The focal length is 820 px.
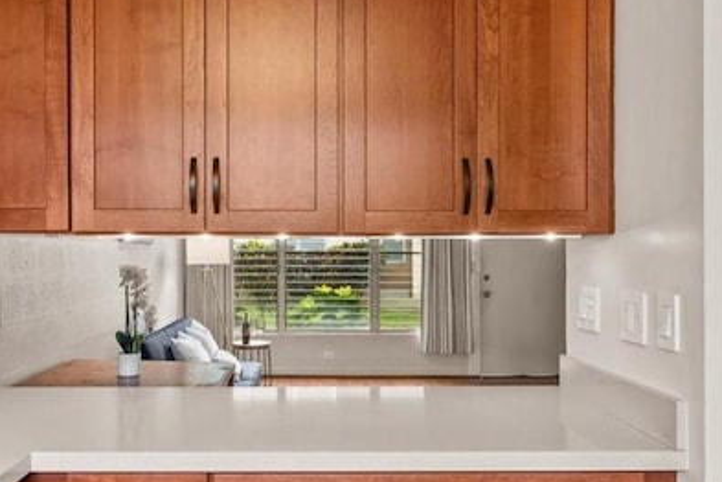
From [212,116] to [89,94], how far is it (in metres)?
0.31

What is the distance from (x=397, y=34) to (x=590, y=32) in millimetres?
473

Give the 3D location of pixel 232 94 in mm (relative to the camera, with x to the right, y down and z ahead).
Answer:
(-325, -366, 2076)

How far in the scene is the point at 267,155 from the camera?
81.6 inches

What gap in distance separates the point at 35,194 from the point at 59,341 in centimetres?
258

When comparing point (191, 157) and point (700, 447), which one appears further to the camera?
point (191, 157)

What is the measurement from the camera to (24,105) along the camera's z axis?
2027mm

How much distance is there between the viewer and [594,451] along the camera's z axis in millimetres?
1704

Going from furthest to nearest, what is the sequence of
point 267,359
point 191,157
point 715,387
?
point 267,359 > point 191,157 > point 715,387

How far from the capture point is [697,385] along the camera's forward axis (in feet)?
5.45

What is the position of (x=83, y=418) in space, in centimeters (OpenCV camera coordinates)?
(-69, 44, 197)

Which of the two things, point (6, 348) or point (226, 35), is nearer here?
point (226, 35)

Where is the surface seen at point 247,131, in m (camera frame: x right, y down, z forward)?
(-0.29, -0.27, 2.07)

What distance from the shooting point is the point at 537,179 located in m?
2.10

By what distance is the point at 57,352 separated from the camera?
434cm

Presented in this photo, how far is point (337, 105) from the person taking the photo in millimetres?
2092

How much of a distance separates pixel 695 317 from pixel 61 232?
147 centimetres

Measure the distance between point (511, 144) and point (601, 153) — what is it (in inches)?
8.8

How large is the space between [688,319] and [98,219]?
1.37 meters

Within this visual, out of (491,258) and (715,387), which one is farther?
(491,258)

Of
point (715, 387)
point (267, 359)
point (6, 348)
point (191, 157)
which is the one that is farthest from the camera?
point (267, 359)

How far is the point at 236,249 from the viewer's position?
29.2ft

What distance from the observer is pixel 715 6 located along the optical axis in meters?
1.65
